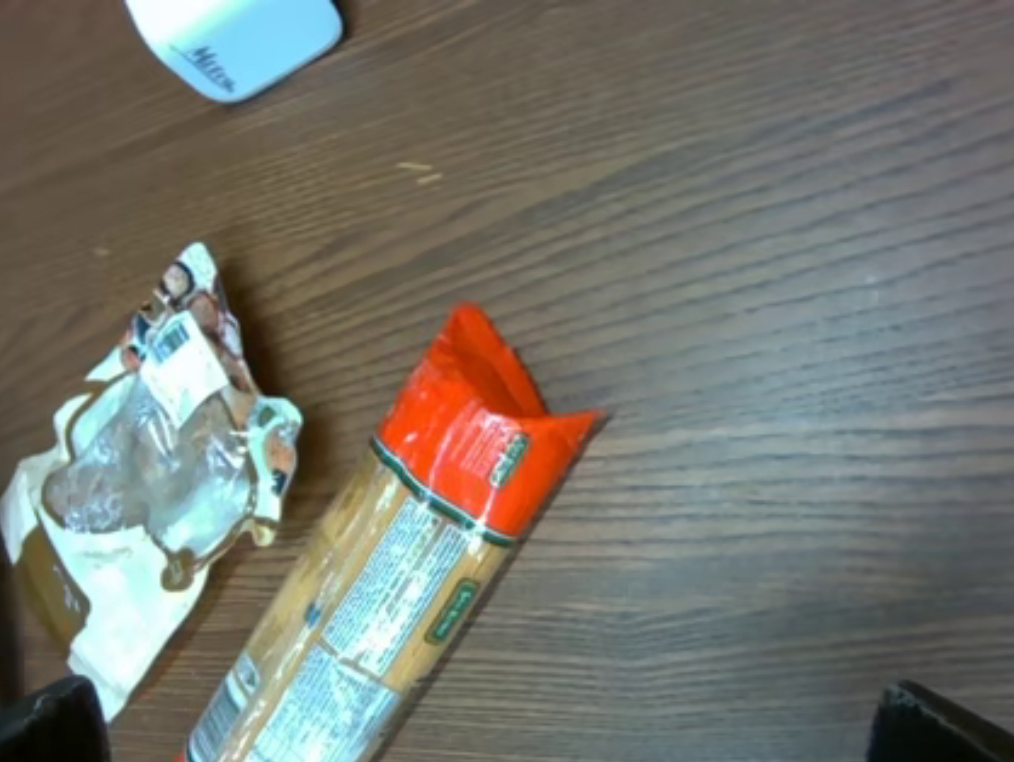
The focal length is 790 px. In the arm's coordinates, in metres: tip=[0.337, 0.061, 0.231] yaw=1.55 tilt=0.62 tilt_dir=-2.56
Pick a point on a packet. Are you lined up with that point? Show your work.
Packet: at (158, 481)
Spot straight below the gripper: (706, 559)
Error right in the image ≈ -0.267 m
Error up in the image ≈ 0.029 m
Image right, in the arm's axes = (cos(yaw), sin(yaw)) = (cos(1.55), sin(1.55)) = (0.021, 1.000)
Image up, in the arm's axes = (-sin(yaw), cos(yaw)) = (-1.000, 0.021)
Move = error right * image right + error up * image up = -0.267 * (0.021, 1.000) + 0.029 * (-1.000, 0.021) = (-0.035, -0.266) m
Goal = tip + move = (0.337, 0.061) + (-0.035, -0.266) = (0.302, -0.205) m
Distance to move = sqrt((-0.035)^2 + (-0.266)^2) = 0.268 m
Lined up (within 0.02 m)? 0.268 >= 0.02, so no
